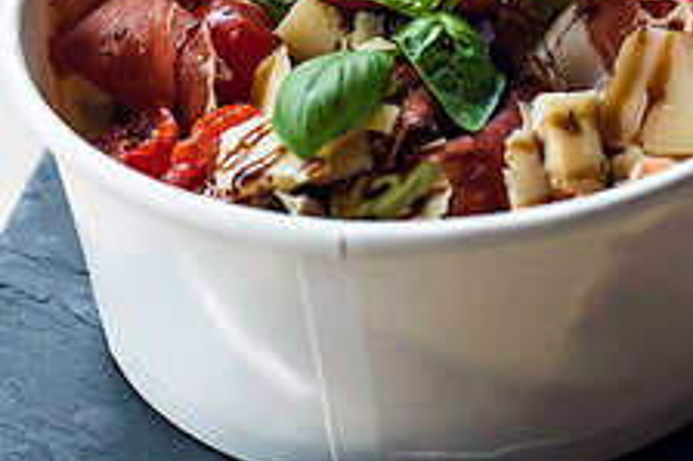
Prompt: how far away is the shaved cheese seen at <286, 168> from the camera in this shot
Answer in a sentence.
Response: It's roughly 21.0 inches from the lens.

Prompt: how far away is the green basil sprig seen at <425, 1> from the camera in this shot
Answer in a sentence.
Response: It's roughly 21.6 inches from the lens.

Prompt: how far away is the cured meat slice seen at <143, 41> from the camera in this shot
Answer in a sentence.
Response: It's roughly 22.5 inches from the lens.

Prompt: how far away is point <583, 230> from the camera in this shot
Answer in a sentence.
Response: It's roughly 19.9 inches from the lens.

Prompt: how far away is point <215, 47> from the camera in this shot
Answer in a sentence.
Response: It's roughly 22.2 inches from the lens.

